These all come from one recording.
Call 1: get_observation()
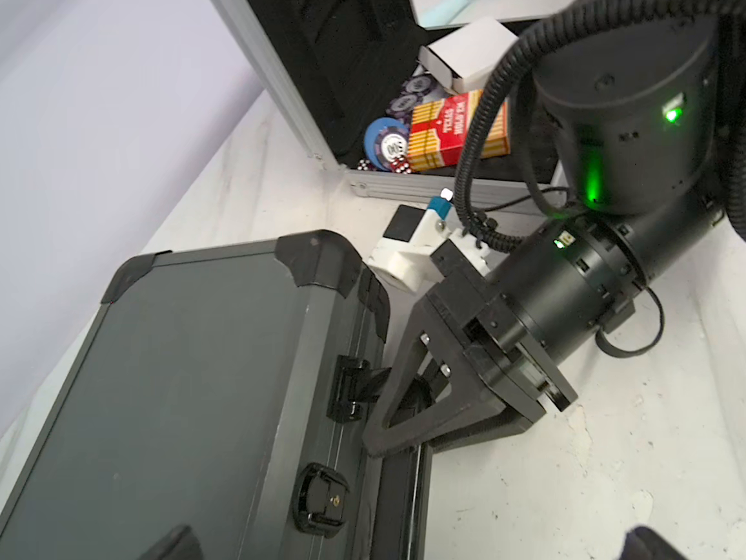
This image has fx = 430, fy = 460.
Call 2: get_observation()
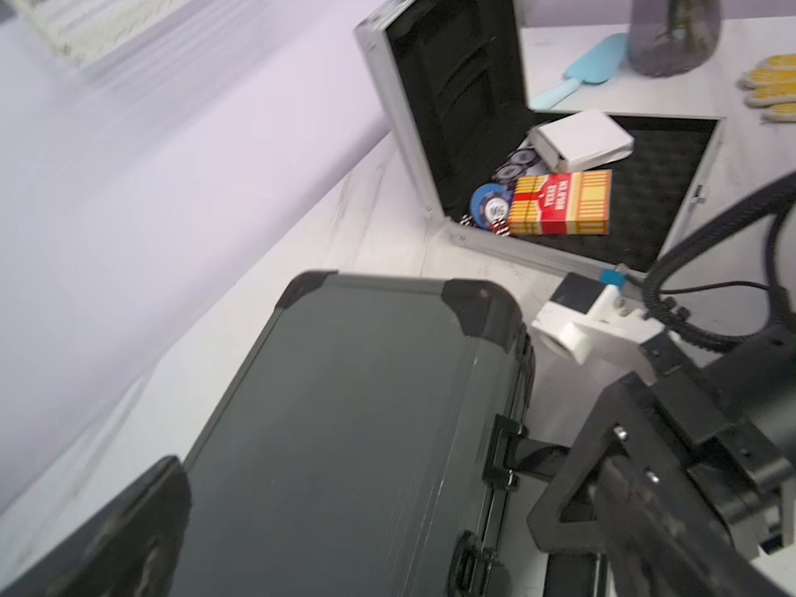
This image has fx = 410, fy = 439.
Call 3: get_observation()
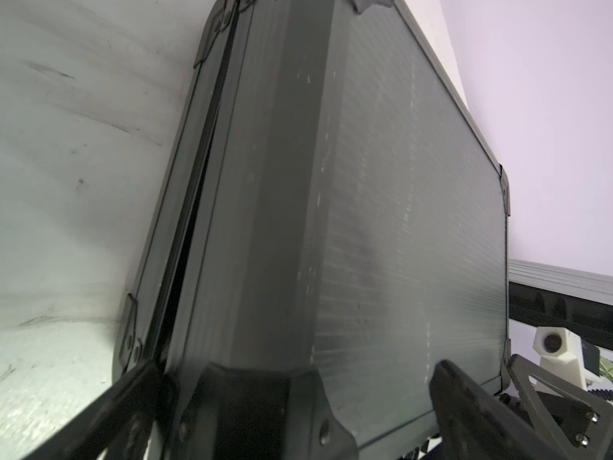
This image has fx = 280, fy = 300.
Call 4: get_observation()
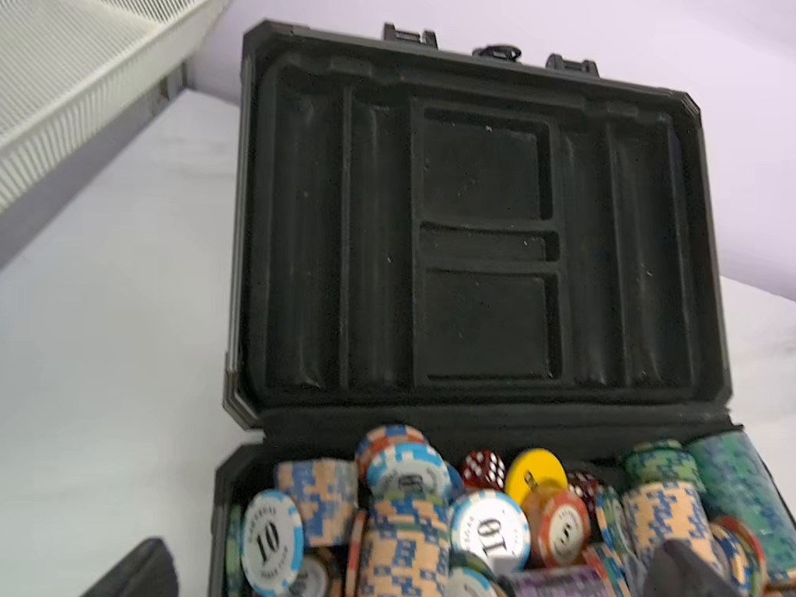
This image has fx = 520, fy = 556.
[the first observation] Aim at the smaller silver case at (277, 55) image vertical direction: up
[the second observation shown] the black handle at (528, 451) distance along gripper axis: 4 inches
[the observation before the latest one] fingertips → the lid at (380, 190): 3 inches
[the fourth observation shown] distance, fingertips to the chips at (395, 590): 6 inches
